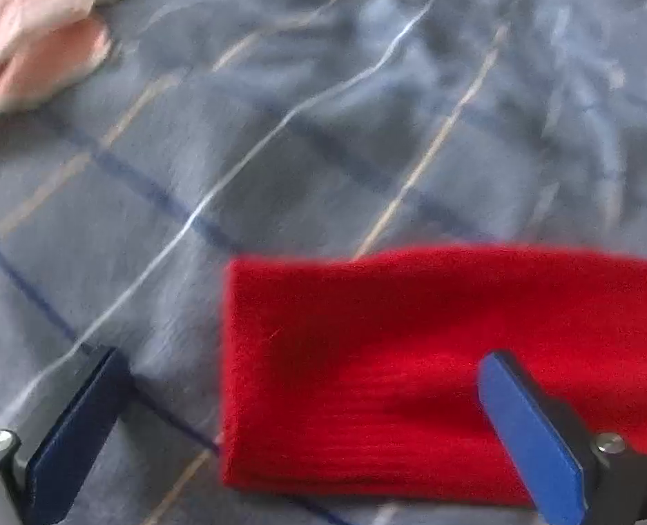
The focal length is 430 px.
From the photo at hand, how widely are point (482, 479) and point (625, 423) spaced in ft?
0.182

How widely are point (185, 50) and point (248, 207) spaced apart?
0.258 ft

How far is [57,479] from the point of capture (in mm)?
62

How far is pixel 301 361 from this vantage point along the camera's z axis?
0.099m

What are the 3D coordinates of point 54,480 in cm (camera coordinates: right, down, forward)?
(-5.0, 4.2, 6.1)

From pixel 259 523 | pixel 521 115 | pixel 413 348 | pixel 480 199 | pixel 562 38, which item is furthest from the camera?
pixel 562 38

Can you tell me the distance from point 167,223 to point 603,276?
13.9 cm

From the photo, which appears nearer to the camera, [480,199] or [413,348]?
[413,348]

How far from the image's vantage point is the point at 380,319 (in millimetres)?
107

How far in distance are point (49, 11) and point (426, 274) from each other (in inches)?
7.15

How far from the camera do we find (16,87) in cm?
12.0

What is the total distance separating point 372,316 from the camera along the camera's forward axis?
4.17 inches

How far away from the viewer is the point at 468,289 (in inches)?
4.46

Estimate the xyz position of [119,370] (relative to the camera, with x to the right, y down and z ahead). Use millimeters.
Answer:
(-48, 26, 90)

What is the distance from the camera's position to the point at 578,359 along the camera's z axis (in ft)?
0.358

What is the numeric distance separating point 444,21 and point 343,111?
0.376 feet

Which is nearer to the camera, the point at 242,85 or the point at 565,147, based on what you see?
the point at 242,85

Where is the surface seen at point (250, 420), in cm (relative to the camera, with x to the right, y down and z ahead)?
(-1.6, 3.5, 9.0)

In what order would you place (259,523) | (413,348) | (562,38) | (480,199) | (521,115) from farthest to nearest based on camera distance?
(562,38) > (521,115) > (480,199) > (413,348) > (259,523)

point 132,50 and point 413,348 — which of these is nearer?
point 413,348

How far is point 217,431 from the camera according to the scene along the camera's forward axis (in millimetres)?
91

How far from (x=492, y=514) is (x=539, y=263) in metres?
0.074

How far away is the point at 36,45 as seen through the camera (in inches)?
4.99
